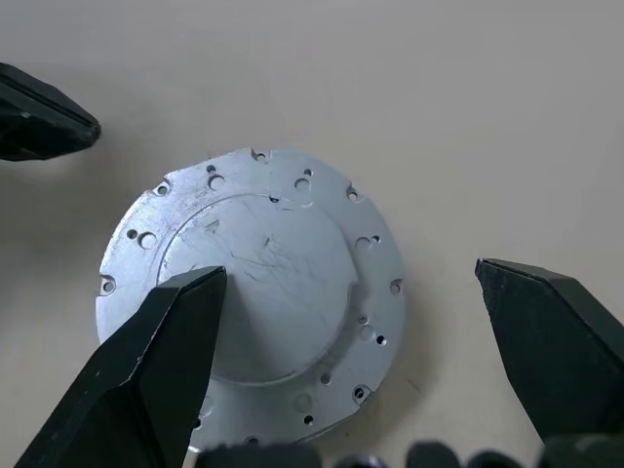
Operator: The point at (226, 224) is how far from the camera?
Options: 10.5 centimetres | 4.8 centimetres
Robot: 10.5 centimetres
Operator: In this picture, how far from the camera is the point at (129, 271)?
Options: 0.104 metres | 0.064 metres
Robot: 0.104 metres
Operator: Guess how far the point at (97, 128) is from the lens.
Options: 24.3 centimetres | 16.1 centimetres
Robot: 16.1 centimetres
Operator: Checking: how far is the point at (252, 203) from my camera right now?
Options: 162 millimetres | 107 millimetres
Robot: 107 millimetres
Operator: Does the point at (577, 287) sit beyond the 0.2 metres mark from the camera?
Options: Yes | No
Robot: No
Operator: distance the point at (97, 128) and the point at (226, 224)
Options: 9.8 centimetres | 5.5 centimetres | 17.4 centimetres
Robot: 9.8 centimetres
